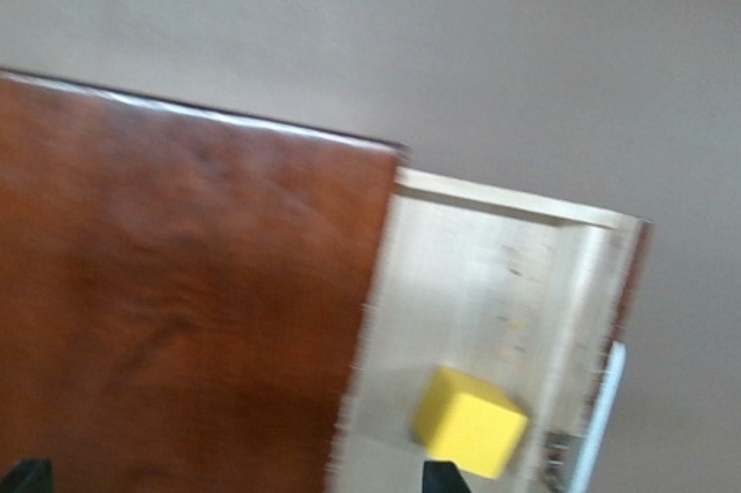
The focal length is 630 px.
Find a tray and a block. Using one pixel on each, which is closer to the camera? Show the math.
Tray: pixel (484, 304), depth ≈ 44.0 cm
Block: pixel (466, 421), depth ≈ 39.8 cm
Depths: 39.8 < 44.0
Closer to the camera: block
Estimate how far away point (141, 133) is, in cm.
32.4
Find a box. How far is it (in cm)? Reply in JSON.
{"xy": [128, 353], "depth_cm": 34.4}
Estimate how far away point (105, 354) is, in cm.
34.4
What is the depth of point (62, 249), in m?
0.333
